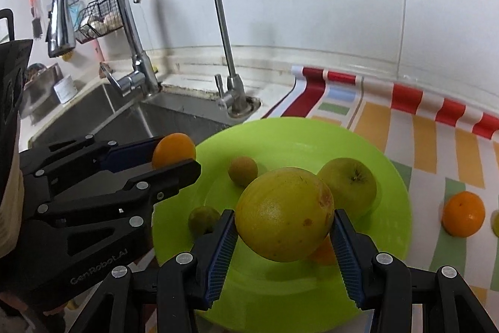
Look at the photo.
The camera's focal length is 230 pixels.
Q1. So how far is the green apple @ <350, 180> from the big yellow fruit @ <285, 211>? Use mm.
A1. Around 78 mm, point to point.

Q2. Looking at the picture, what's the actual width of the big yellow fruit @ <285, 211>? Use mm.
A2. About 43 mm, judging by the image.

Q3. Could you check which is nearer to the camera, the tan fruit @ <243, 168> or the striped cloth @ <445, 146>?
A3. Should be the tan fruit.

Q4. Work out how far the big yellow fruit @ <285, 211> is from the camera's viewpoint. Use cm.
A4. I'd say 9.3 cm.

